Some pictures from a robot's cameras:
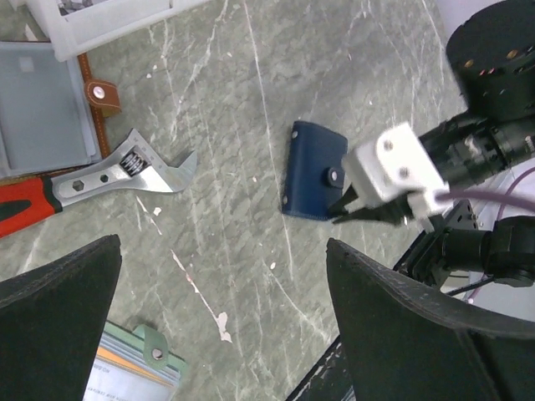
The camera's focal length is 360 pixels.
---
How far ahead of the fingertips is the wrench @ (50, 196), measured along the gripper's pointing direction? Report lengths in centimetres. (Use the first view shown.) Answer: 9.0
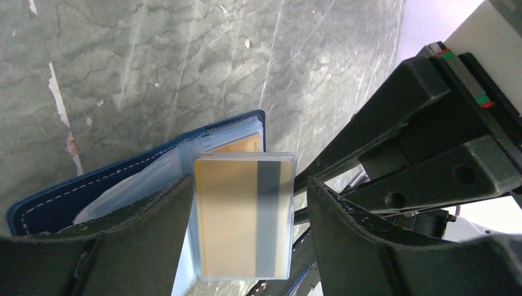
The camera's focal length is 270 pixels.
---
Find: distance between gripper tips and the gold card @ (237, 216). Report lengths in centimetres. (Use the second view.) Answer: 2.5
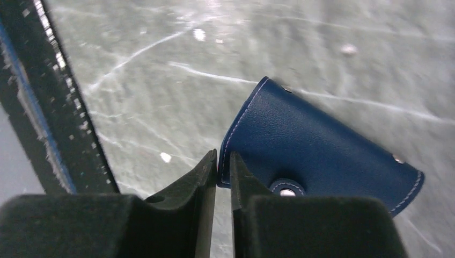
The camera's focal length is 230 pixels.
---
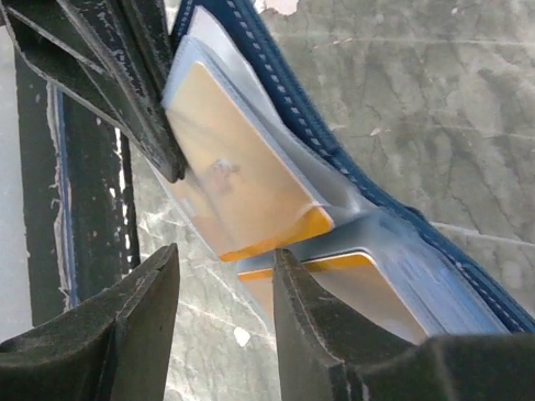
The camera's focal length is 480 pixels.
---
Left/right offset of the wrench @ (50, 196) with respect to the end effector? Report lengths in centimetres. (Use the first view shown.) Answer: 13.3 to the left
